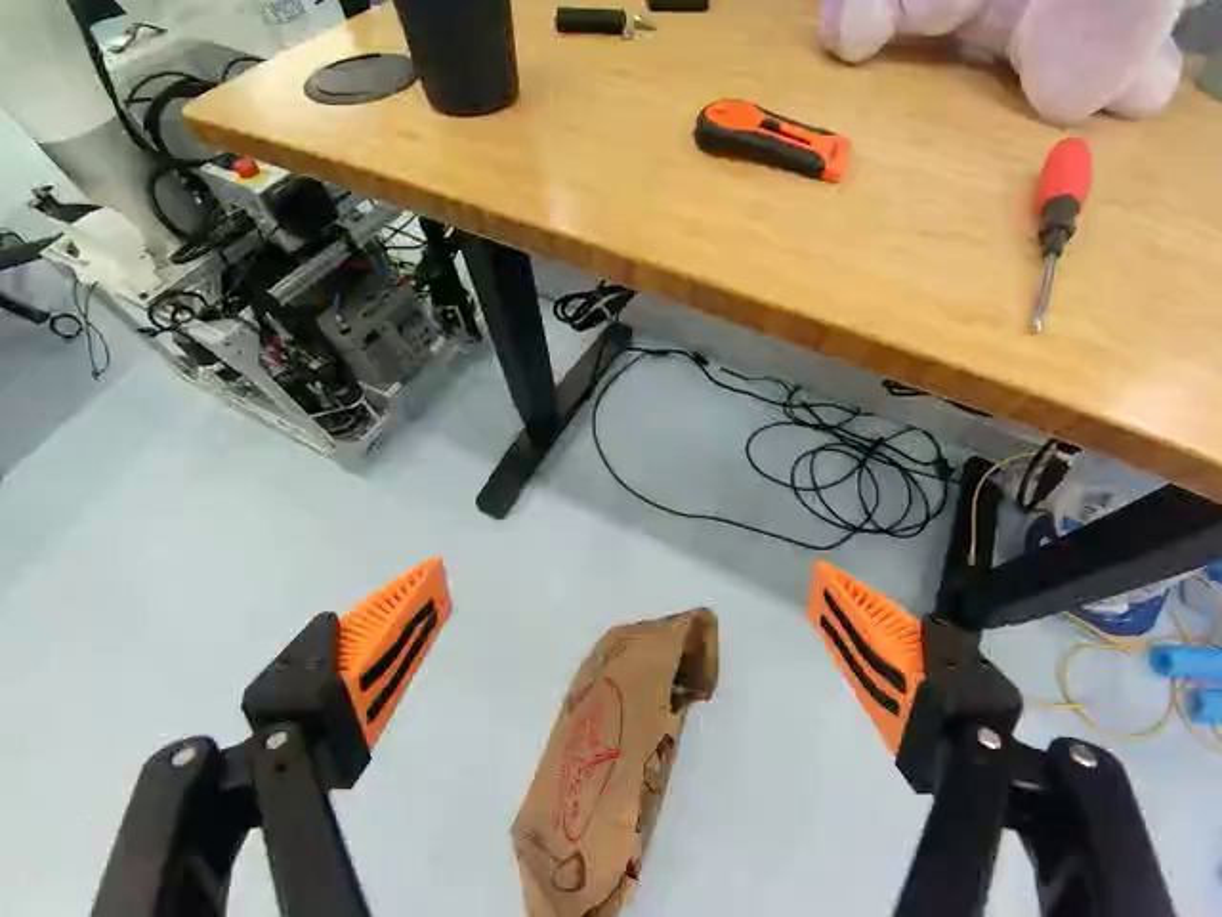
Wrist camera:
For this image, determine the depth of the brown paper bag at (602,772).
Roughly 52.2 cm
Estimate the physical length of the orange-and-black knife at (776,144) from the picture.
Roughly 10.3 cm
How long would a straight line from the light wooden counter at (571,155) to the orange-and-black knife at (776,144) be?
Roughly 13.3 cm
